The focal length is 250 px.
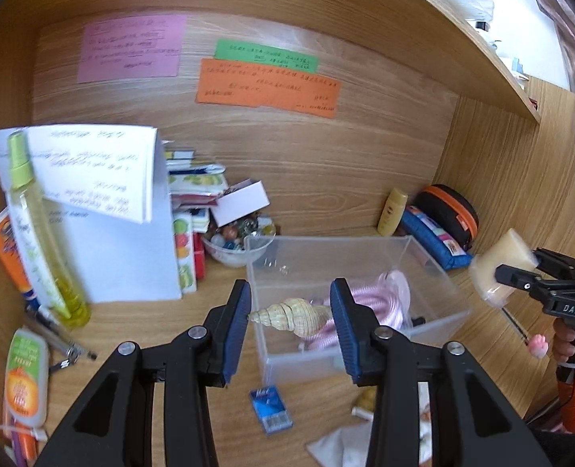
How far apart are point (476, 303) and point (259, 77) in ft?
1.726

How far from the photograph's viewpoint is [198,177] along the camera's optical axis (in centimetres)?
25.1

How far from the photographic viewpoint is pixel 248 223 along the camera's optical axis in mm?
323

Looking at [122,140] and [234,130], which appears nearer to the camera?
[122,140]

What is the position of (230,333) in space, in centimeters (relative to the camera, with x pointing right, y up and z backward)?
(-2.0, -3.6, -8.1)

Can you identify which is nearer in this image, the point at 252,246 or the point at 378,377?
the point at 378,377

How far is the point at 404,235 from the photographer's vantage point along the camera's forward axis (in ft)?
1.579

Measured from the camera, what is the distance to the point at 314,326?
0.387ft

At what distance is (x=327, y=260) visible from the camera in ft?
1.103

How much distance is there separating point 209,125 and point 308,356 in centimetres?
29.7

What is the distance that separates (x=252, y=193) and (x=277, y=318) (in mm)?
210

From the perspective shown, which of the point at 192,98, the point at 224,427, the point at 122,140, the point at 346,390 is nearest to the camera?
the point at 122,140

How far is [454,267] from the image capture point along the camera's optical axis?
37.2 cm

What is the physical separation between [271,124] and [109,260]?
0.278m

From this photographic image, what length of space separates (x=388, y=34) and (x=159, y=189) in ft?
0.978

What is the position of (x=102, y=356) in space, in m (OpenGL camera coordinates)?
(-0.195, -0.132, -0.181)

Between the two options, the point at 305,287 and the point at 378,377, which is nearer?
the point at 378,377

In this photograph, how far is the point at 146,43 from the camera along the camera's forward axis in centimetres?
19.8

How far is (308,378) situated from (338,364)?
37 millimetres

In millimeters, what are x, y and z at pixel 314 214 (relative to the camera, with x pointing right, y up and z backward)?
(49, 34, -448)

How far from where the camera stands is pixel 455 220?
15.80 inches

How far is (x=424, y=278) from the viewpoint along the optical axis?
316mm

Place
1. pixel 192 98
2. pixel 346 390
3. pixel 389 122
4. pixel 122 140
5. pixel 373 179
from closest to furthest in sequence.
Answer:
pixel 122 140
pixel 346 390
pixel 192 98
pixel 389 122
pixel 373 179
